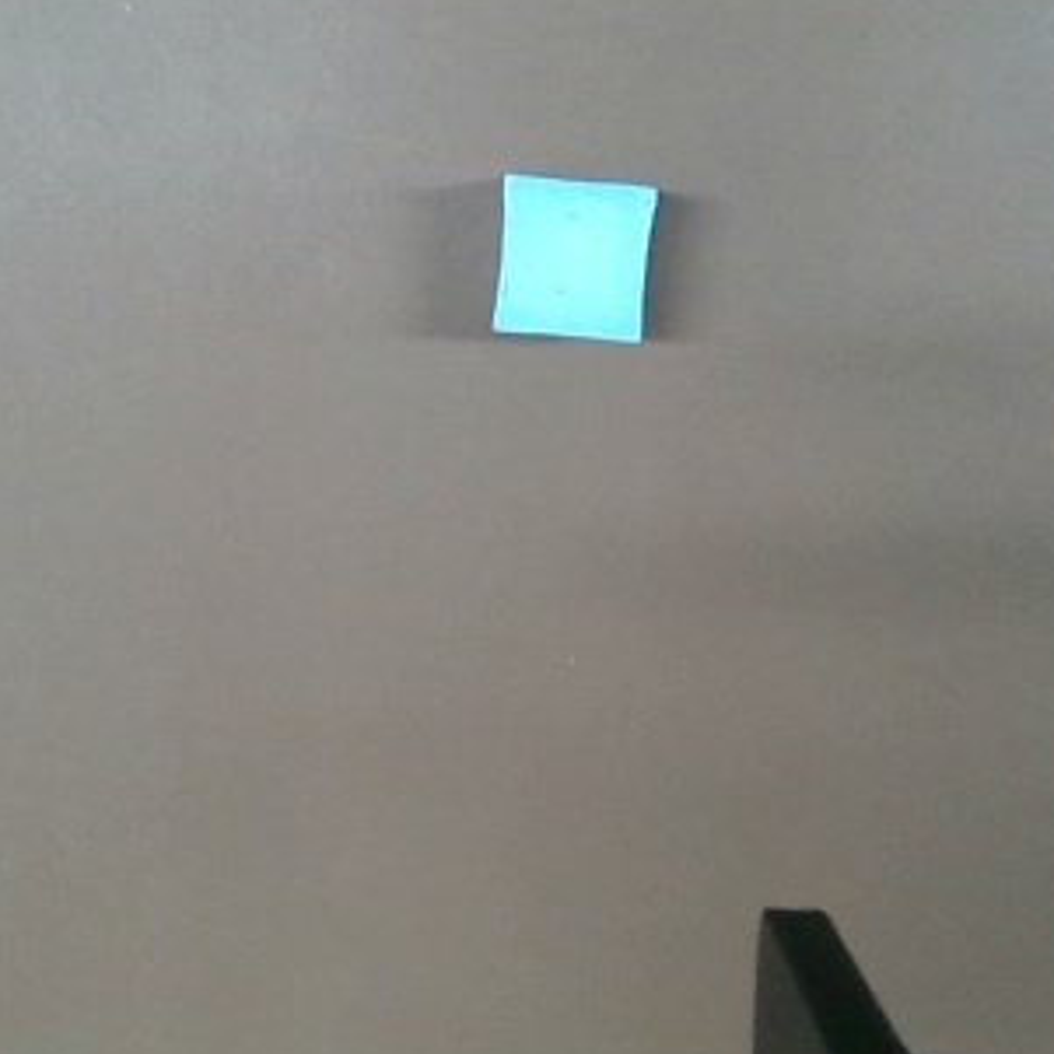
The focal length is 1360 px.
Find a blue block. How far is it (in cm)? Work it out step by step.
Position in the image: (579, 232)
Endpoints: (569, 334), (582, 181)
Size in pixels = √((582 − 569)² + (334 − 181)²) = 154 px
True size ≈ 6.2 cm
Depth = focal length × true size / size in pixels = 1360 × 6.2 / 154 = 54.8 cm
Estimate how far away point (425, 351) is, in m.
0.601
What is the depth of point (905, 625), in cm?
60.9
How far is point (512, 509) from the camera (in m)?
0.611
